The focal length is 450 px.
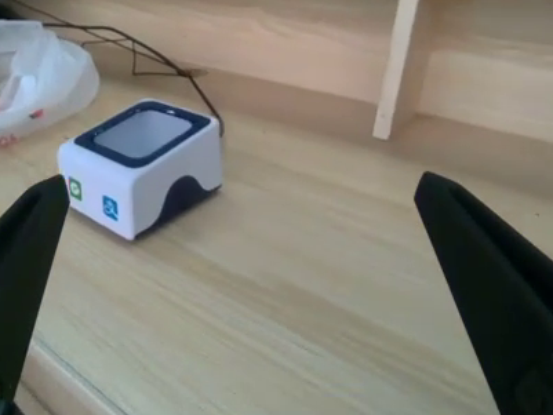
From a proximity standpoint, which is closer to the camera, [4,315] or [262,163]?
[4,315]

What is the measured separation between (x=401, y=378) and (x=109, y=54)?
0.74 m

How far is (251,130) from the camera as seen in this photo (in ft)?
1.77

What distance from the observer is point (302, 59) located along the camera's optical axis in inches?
25.78

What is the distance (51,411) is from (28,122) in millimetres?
316

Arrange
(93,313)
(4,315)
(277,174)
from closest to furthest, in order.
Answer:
(4,315) < (93,313) < (277,174)

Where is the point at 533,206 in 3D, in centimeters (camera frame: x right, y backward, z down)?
(22.2, -42.9, -0.1)

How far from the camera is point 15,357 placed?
0.08 meters

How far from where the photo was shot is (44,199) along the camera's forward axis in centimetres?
10.0

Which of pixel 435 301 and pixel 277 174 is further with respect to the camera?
pixel 277 174

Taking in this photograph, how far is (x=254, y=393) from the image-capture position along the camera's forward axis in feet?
0.82

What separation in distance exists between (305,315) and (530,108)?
1.265ft

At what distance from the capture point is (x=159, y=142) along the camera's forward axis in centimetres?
36.0

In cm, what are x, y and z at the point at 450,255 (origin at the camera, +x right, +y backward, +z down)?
(4.0, -11.2, 1.1)

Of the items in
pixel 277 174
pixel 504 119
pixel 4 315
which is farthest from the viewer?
pixel 504 119

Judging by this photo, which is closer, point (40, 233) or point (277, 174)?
point (40, 233)

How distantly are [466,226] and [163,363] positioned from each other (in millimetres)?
209

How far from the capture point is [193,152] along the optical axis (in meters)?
0.37

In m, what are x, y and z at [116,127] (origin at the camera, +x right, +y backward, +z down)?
(-0.142, -0.384, -0.071)

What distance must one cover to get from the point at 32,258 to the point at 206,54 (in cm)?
70.6

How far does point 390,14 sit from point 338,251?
0.35 metres

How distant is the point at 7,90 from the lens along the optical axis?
0.51 m

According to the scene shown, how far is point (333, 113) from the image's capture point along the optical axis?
23.32 inches
